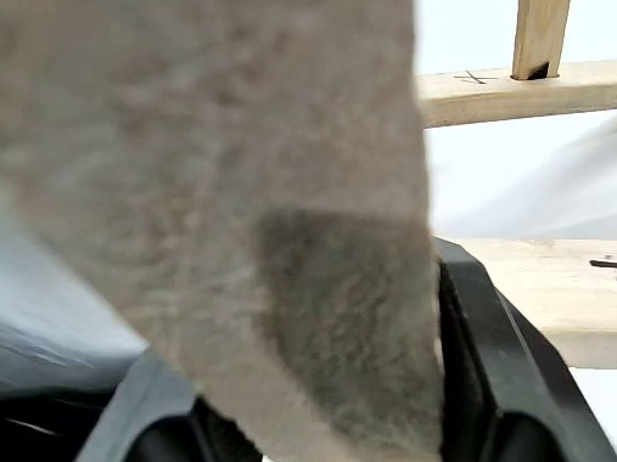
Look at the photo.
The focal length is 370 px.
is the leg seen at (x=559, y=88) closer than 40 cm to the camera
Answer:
Yes
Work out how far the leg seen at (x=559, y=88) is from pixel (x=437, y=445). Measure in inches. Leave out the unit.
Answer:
8.3
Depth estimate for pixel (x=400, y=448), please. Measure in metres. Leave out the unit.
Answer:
0.062
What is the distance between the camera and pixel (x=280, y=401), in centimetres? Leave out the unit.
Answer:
6.0
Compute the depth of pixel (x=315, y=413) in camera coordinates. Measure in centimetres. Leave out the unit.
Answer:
6.0
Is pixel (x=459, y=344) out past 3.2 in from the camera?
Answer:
No
